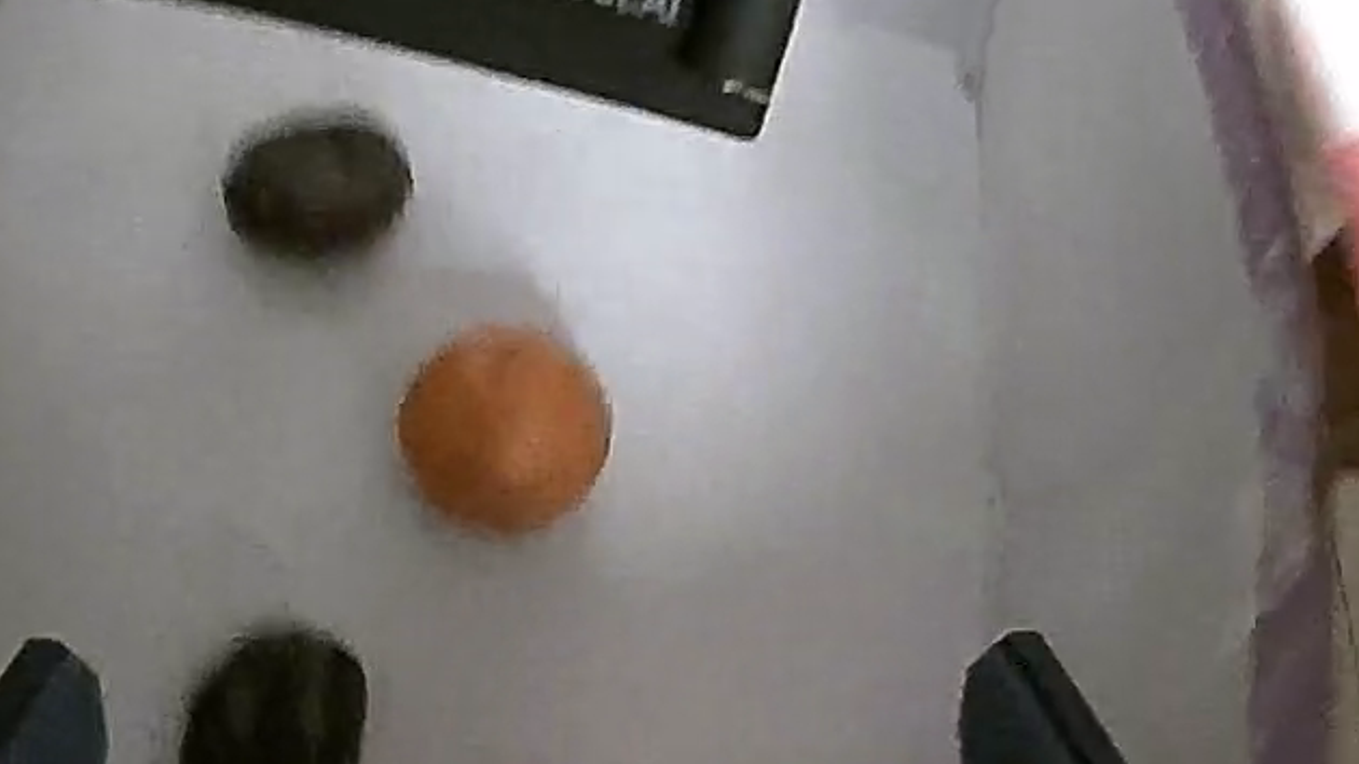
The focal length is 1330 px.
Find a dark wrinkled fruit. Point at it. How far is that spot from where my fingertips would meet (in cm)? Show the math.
Where the fingertips would meet: at (544, 681), depth ≈ 12.9 cm
Dark wrinkled fruit: at (268, 749), depth ≈ 22.6 cm
Forward = object depth - fingertip depth = 22.6 - 12.9 = 9.7 cm
Right of the fingertips ≈ -4.8 cm
Down from the fingertips ≈ 4.1 cm
Straight-line distance = sqrt(forward^2 + right^2 + down^2) = sqrt(9.7^2 + (-4.8)^2 + 4.1^2) = 11.6 cm
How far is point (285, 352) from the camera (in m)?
0.29
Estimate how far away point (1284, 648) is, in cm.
15.0
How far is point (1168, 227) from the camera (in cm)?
21.4
